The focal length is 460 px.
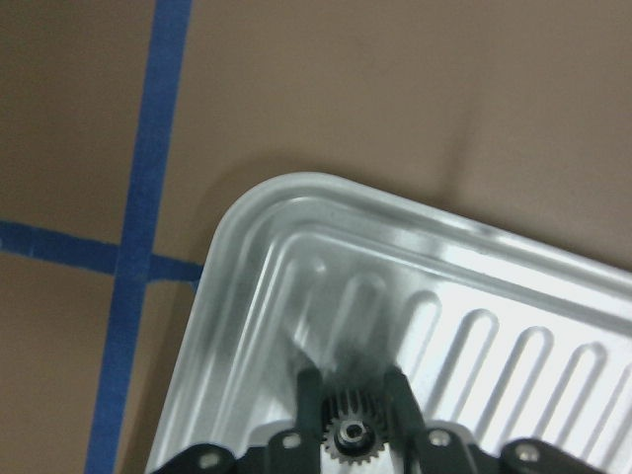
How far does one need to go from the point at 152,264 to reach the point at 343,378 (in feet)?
0.23

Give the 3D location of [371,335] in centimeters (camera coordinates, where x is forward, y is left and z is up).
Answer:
(14.6, -1.7, -3.1)

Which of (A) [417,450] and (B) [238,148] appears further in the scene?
(B) [238,148]

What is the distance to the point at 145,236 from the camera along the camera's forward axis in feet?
0.46

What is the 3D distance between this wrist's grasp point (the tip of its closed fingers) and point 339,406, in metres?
0.02

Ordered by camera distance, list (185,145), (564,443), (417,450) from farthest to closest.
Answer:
(564,443), (185,145), (417,450)

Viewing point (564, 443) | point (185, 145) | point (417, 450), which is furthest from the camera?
point (564, 443)

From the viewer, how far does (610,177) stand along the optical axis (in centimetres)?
14.4

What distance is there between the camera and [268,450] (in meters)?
0.11

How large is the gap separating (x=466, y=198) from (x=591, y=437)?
0.10m

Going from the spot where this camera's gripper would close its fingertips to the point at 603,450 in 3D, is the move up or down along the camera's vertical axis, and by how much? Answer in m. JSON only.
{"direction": "down", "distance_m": 0.018}

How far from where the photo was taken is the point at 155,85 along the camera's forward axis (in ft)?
0.44

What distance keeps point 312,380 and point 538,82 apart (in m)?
0.11

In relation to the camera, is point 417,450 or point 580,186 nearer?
point 417,450

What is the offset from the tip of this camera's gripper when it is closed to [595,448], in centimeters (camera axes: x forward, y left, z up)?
(0.2, -8.7, -1.8)

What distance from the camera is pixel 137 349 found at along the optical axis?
0.15 metres

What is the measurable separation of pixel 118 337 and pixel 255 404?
49mm

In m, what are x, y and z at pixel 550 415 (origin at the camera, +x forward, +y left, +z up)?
(0.156, -0.079, -0.061)

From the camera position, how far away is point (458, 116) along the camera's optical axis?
0.14m

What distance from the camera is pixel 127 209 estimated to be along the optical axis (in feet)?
0.46

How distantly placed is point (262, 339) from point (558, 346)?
0.10m

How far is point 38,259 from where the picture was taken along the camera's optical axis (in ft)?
0.47

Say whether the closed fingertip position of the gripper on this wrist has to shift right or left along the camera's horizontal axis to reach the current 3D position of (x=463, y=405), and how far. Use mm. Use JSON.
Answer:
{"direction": "right", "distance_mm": 37}

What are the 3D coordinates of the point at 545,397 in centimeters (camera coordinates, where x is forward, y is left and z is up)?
(15.4, -7.7, -5.4)

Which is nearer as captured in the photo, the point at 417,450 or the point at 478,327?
the point at 417,450

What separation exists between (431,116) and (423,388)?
0.286 ft

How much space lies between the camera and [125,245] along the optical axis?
142 mm
